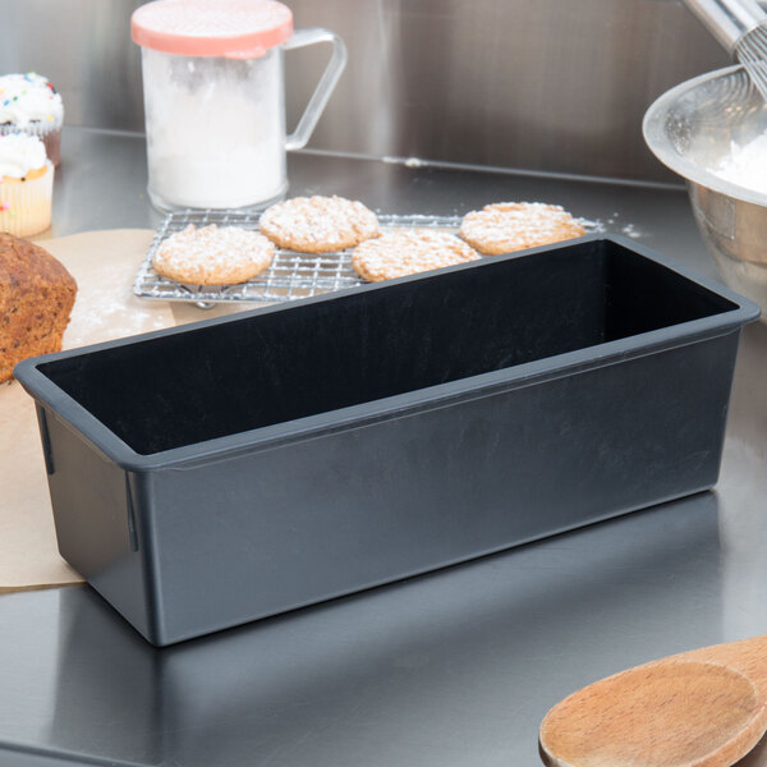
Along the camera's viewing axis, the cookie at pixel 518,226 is 920 millimetres out.
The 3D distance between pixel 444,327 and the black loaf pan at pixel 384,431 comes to 113 millimetres.
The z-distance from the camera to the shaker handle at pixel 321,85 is 989 millimetres.
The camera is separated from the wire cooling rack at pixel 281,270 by 902 millimetres.
